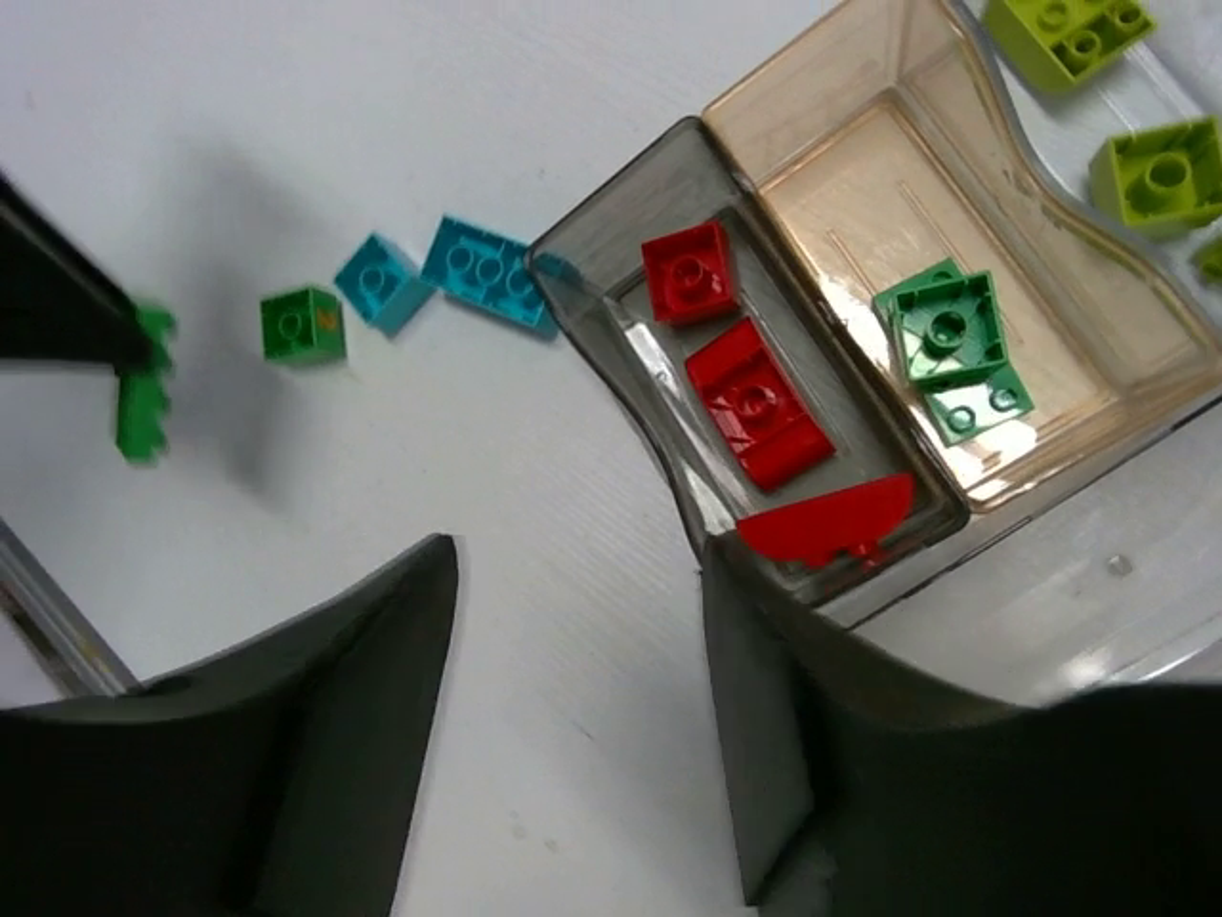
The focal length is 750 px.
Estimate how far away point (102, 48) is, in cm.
43.4
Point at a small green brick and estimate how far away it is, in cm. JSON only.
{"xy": [1156, 180], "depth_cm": 25.2}
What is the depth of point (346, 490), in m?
0.367
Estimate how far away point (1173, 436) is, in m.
0.262
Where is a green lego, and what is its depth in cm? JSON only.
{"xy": [302, 319], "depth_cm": 35.6}
